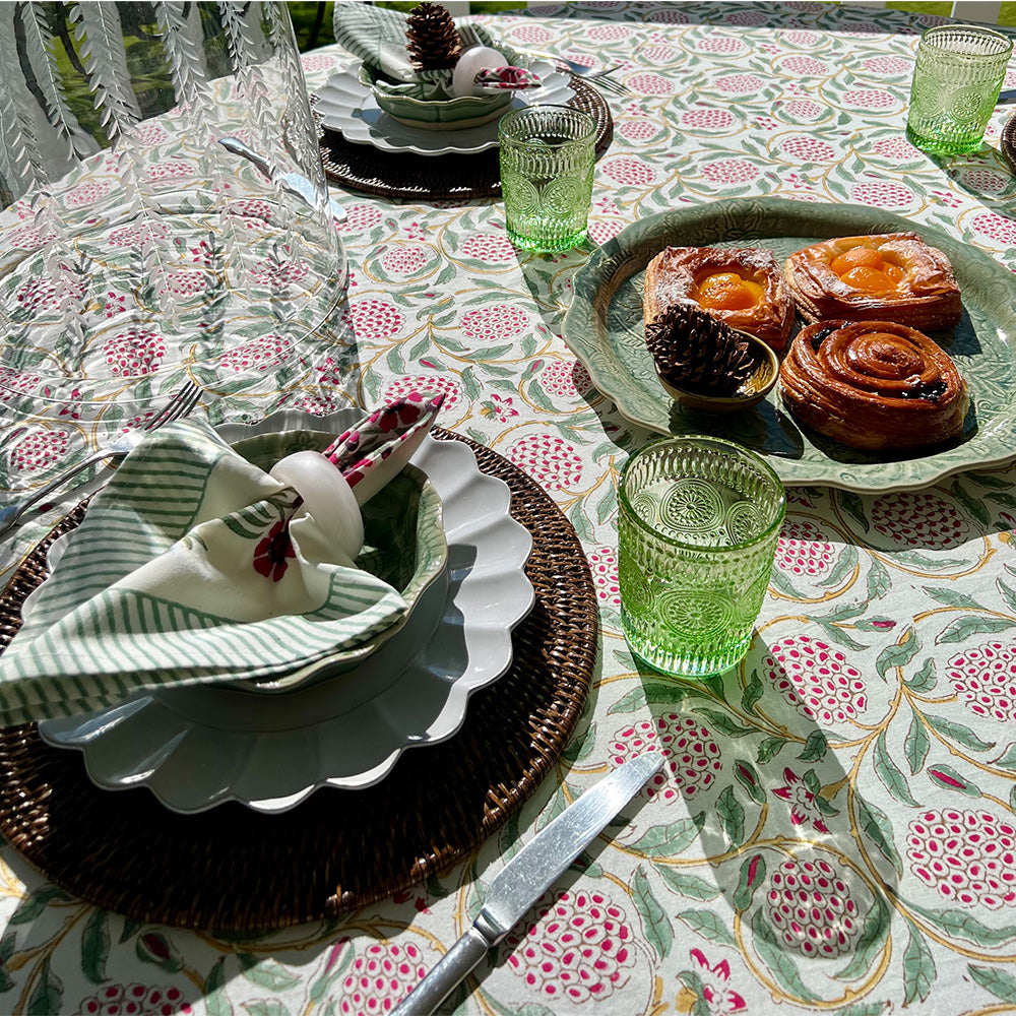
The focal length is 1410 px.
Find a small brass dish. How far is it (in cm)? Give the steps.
Location: (744, 392)
Endpoints: (680, 404), (778, 363)
Apparent size = √((778 - 680)² + (404 - 363)²) = 106 px
Physical size ≈ 6.7 cm
Distance from the camera = focal length × physical size / apparent size = 1410 × 6.7 / 106 = 89.1 cm
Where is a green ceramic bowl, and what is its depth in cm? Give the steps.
Location: (383, 549)
Endpoints: (330, 437), (373, 652)
Apparent size = √((373 - 330)² + (652 - 437)²) = 219 px
Physical size ≈ 11.5 cm
Distance from the camera = focal length × physical size / apparent size = 1410 × 11.5 / 219 = 74.0 cm
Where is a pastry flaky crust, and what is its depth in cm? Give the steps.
Location: (873, 384)
Endpoints: (781, 364), (966, 406)
Apparent size = √((966 - 781)² + (406 - 364)²) = 190 px
Physical size ≈ 11.8 cm
Distance from the camera = focal length × physical size / apparent size = 1410 × 11.8 / 190 = 87.6 cm
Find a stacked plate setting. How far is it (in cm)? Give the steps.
Location: (323, 702)
Endpoints: (108, 787), (530, 540)
Apparent size = √((530 - 108)² + (787 - 540)²) = 489 px
Physical size ≈ 23.8 cm
Distance from the camera = focal length × physical size / apparent size = 1410 × 23.8 / 489 = 68.6 cm
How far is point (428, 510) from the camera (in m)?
0.717
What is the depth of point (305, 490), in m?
0.706
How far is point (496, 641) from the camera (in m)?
0.709
